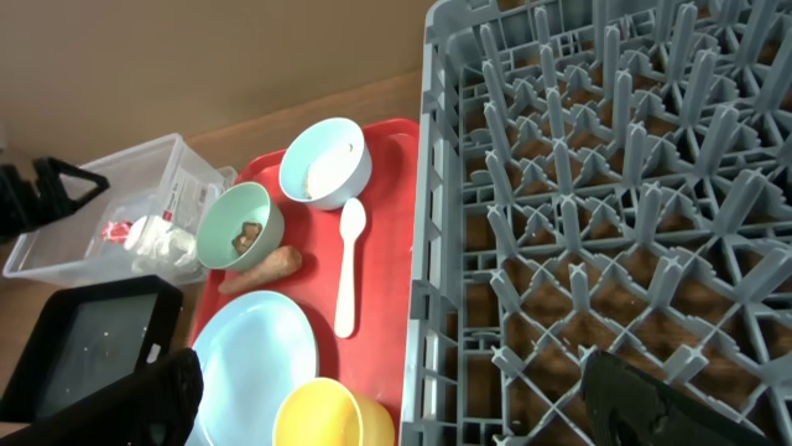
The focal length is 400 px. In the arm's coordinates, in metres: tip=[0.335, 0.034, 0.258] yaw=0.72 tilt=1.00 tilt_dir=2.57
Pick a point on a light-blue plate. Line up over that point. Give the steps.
Light-blue plate: at (254, 359)
Spot straight below the gripper: (527, 426)
Gap right in the picture ≈ -0.282 m
Gap up in the picture ≈ 0.068 m
Picture right, in the arm's axes = (cos(yaw), sin(yaw)) = (cos(0.72), sin(0.72)) = (0.752, 0.659)
Picture up, in the arm's axes = (-sin(yaw), cos(yaw)) = (-0.659, 0.752)
Move = gap right · picture right + gap up · picture up = -0.282 · (0.752, 0.659) + 0.068 · (-0.659, 0.752) = (-0.257, -0.135) m
New position = tip + move = (0.335, 0.034) + (-0.257, -0.135) = (0.078, -0.101) m
Length of the move = √((-0.257)² + (-0.135)²) = 0.290 m
Lined up already (within 0.02 m)? 0.290 ≥ 0.02, so no
